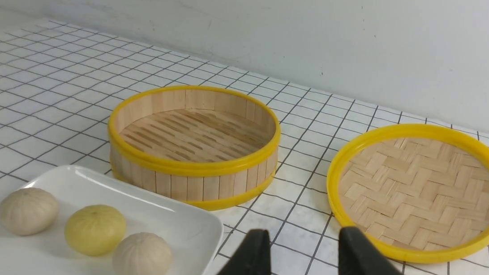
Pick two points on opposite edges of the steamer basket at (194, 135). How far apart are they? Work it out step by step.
Real size ≈ 21.0 cm
Edges: (108, 131), (277, 159)
Size in the image = √((277 − 108)² + (159 − 131)²) = 171 px
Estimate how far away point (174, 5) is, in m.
0.90
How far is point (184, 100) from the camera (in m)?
0.64
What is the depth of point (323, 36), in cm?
81.2
